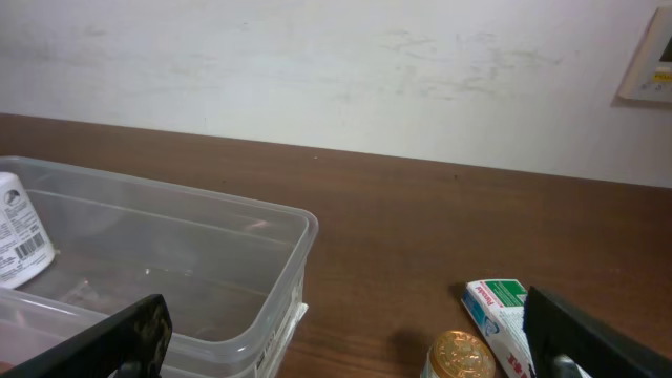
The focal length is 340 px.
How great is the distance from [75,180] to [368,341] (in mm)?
297

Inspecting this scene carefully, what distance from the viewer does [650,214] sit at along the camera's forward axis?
508 millimetres

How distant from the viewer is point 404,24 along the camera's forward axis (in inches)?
20.76

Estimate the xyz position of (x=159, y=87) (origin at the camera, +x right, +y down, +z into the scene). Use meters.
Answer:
(-0.326, -0.188, 0.635)

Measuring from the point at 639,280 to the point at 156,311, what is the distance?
488mm

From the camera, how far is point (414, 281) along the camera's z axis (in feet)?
1.151

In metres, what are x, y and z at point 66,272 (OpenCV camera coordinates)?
(-0.259, 0.083, 0.328)

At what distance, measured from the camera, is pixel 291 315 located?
24.8 centimetres

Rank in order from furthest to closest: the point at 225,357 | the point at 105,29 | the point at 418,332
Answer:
the point at 105,29, the point at 418,332, the point at 225,357

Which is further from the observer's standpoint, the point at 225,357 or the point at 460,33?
the point at 460,33

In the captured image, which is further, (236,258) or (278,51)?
(278,51)

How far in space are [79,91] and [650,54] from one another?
98.4cm

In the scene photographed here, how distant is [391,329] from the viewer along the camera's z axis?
298 mm

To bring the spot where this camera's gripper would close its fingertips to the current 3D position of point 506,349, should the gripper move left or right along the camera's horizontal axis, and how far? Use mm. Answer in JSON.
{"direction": "right", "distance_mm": 136}

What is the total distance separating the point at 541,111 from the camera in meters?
0.561

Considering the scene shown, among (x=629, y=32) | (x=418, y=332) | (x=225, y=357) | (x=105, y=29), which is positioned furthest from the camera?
(x=105, y=29)

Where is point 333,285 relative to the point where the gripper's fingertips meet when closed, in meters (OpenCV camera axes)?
(0.001, 0.062, 0.246)

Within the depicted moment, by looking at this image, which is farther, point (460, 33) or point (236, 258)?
point (460, 33)

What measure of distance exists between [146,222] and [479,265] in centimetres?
34.7

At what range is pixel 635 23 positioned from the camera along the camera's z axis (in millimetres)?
488

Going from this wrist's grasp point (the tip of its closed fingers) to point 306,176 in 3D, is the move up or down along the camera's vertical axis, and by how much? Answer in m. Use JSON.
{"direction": "up", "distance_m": 0.052}

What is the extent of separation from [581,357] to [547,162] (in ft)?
2.060

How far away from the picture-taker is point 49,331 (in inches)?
7.34

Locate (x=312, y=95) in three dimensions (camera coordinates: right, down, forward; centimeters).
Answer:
(-3.6, -16.3, 60.1)

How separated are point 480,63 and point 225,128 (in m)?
0.465

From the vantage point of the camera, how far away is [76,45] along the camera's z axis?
2.035ft

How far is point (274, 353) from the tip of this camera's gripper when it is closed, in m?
0.155
